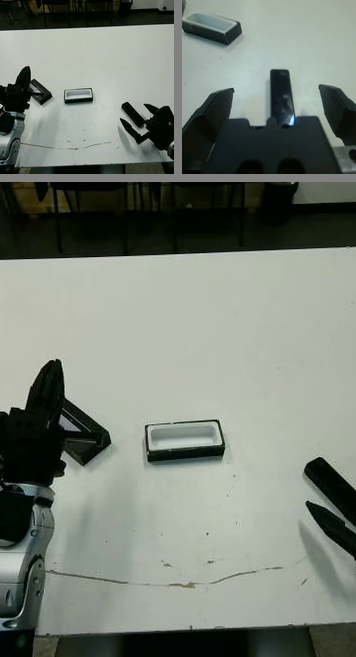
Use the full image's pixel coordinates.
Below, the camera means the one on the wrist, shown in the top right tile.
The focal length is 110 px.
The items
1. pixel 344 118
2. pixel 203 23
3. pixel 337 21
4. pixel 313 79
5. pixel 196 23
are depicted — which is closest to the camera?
pixel 344 118

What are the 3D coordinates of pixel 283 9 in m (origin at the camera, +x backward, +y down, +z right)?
(-0.297, -0.208, 0.038)

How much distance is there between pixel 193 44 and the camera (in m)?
0.201

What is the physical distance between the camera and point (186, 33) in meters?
0.220

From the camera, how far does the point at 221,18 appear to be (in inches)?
8.41

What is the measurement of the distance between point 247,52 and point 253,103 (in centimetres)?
10.0

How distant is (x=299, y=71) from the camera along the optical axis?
172mm

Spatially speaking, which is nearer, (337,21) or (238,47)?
(238,47)

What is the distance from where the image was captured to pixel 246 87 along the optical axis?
151 millimetres

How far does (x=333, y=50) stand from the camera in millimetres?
206

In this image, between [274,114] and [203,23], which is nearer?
[274,114]

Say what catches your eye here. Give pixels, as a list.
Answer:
- box (211, 27)

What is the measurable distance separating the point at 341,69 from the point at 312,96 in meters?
0.082

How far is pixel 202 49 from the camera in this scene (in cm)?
19.4

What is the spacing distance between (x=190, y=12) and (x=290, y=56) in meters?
0.275

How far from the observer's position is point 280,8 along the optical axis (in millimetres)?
301

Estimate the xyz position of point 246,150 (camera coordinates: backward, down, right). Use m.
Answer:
(-0.047, 0.028, -0.010)

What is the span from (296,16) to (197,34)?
226mm
